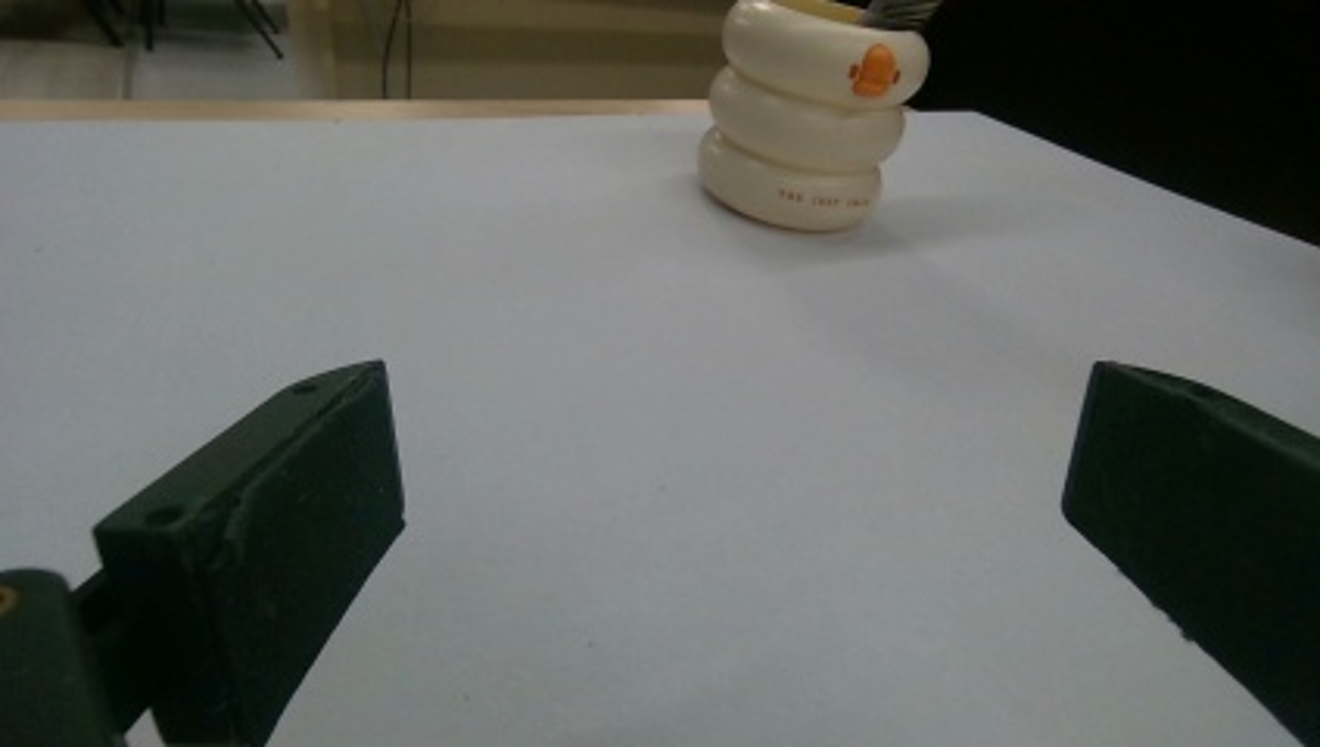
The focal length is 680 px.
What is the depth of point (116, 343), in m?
0.201
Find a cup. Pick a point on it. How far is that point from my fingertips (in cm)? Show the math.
Where the fingertips would meet: pixel (720, 385), depth ≈ 11.2 cm
Cup: pixel (817, 82), depth ≈ 30.8 cm
Ahead = object depth - fingertip depth = 30.8 - 11.2 = 19.6 cm
Right of the fingertips ≈ 6.2 cm
Down from the fingertips ≈ -13.5 cm
Straight-line distance = √(ahead² + right² + down²) = √(19.6² + 6.2² + (-13.5)²) = 24.6 cm
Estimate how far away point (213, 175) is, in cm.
29.9
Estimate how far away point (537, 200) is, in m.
0.336
